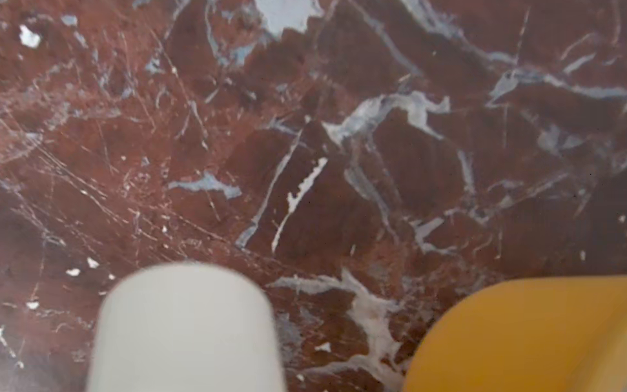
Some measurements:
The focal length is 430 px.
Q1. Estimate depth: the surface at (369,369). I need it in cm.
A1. 14.6 cm

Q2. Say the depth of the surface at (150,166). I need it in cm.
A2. 12.5 cm

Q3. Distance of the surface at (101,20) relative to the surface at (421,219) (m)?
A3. 0.116 m

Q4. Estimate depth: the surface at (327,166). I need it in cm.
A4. 14.7 cm

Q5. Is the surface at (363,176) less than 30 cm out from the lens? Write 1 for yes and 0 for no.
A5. 1

